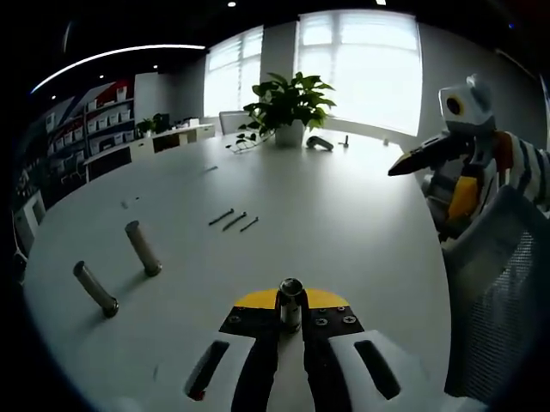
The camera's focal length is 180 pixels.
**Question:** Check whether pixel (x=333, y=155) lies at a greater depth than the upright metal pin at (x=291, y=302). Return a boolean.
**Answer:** true

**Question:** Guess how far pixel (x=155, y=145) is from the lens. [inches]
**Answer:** 106.0 in

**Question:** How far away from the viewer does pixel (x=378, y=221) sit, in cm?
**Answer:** 28.1 cm

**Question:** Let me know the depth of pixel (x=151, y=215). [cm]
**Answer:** 26.4 cm

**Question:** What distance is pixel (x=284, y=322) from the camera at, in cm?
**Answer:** 12.8 cm

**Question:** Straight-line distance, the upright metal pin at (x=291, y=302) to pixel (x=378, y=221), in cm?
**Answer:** 23.5 cm

